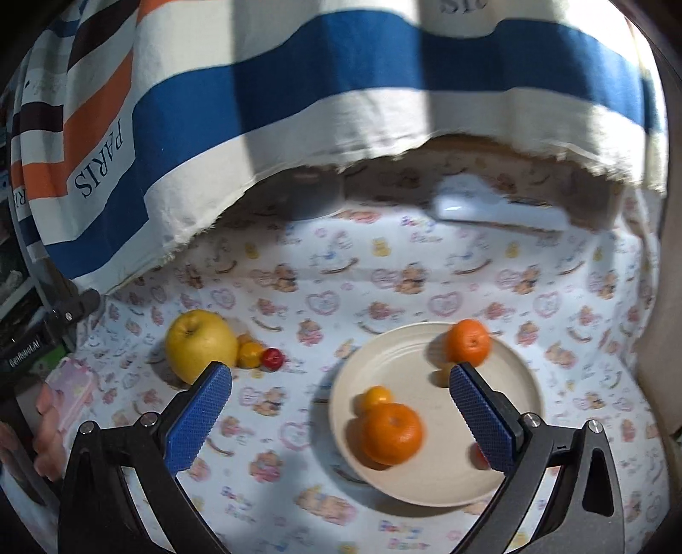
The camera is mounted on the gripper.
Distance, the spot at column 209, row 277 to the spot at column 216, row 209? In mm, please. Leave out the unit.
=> 161
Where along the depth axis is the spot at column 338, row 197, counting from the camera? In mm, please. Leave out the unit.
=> 260
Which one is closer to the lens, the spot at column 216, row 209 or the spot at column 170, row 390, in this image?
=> spot at column 216, row 209
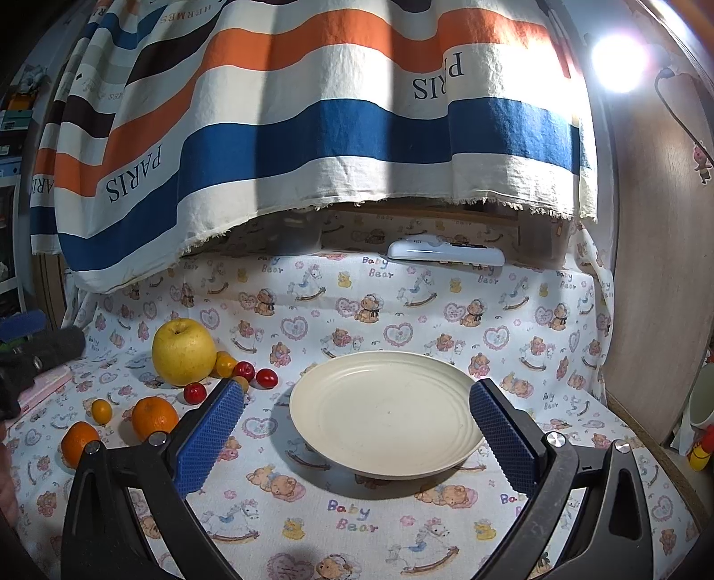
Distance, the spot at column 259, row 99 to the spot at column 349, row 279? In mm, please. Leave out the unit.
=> 244
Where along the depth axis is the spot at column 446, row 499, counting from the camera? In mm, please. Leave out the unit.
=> 158
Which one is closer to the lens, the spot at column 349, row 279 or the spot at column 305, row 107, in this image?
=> spot at column 305, row 107
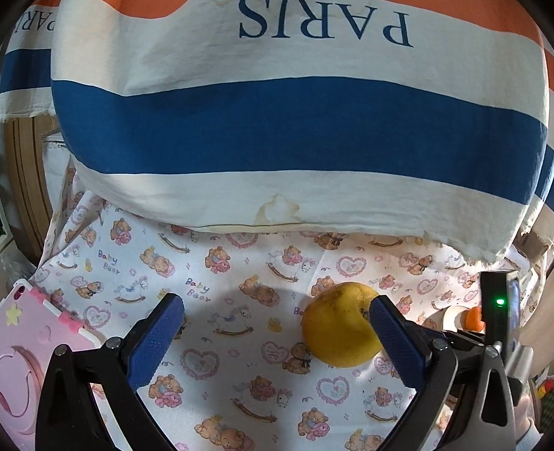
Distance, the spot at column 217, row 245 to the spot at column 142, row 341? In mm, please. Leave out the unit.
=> 180
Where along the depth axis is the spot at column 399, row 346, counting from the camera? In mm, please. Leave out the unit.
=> 73
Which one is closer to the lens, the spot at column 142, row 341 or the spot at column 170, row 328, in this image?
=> spot at column 142, row 341
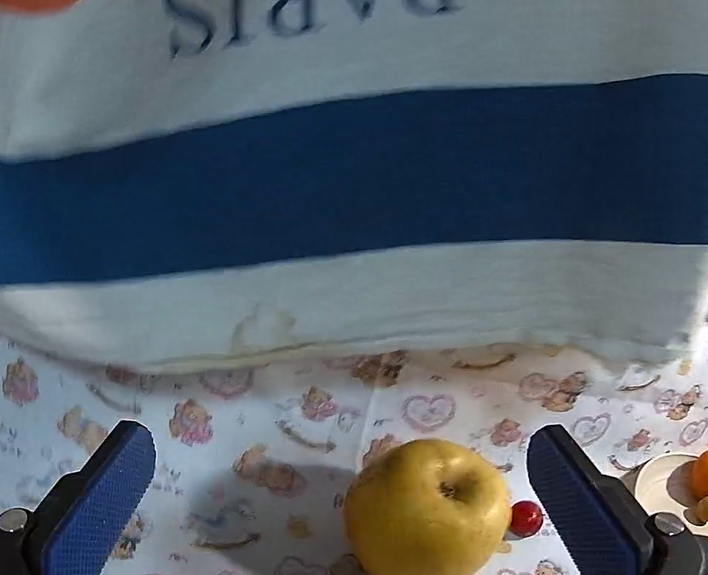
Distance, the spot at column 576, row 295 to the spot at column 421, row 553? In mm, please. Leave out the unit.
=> 136
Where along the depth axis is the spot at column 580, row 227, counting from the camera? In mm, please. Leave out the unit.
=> 159
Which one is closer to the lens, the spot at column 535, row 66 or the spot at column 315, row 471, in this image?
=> spot at column 535, row 66
